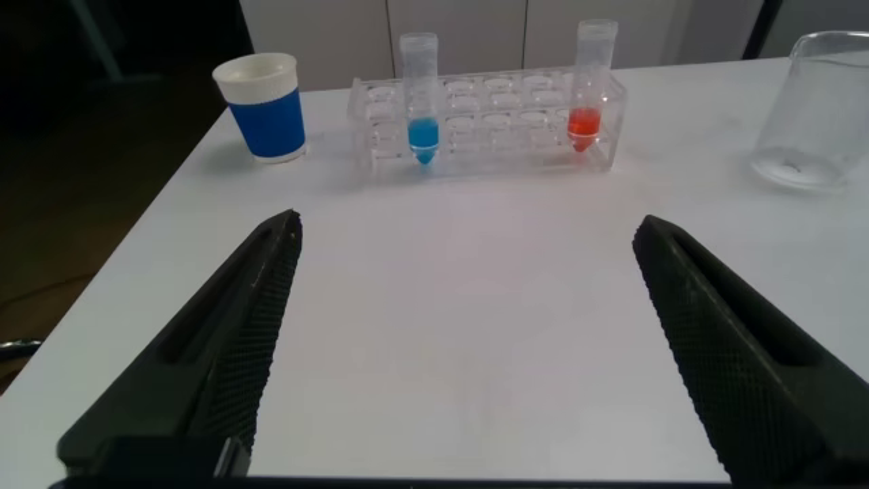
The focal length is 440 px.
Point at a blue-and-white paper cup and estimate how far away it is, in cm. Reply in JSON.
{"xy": [258, 80], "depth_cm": 39.4}
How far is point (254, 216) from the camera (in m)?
0.39
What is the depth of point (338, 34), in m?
1.21
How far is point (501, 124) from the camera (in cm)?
38.8
